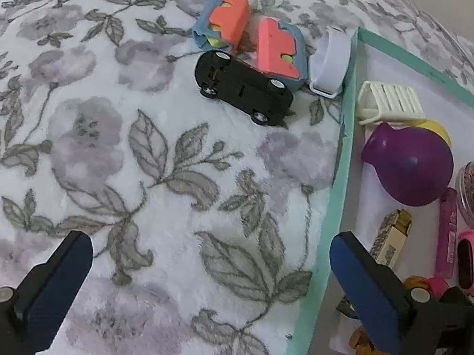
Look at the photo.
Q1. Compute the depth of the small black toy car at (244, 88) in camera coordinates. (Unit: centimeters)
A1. About 20 centimeters

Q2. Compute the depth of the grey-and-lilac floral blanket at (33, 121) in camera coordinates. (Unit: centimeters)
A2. About 20 centimeters

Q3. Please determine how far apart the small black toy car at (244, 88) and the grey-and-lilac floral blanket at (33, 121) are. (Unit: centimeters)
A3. About 17 centimeters

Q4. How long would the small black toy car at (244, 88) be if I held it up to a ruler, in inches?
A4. About 3 inches

